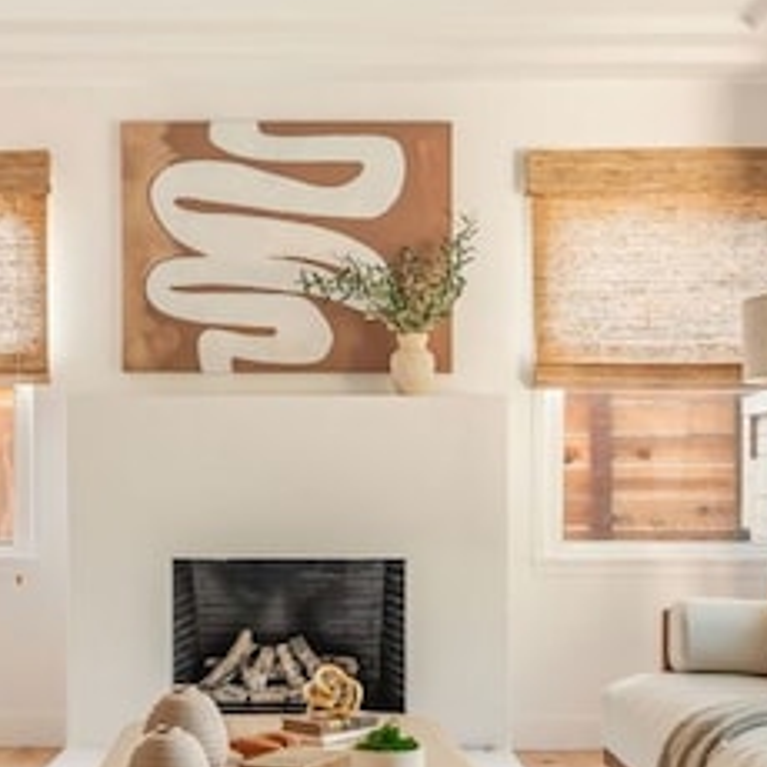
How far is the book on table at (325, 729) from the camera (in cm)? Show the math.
Edges: (281, 723), (382, 720)
True size ≈ 22.2 cm
Apparent size = √((382 − 281)² + (723 − 720)²) = 101 px
Focal length ≈ 1450 px
Distance from the camera = focal length × true size / apparent size = 1450 × 22.2 / 101 = 318.7 cm
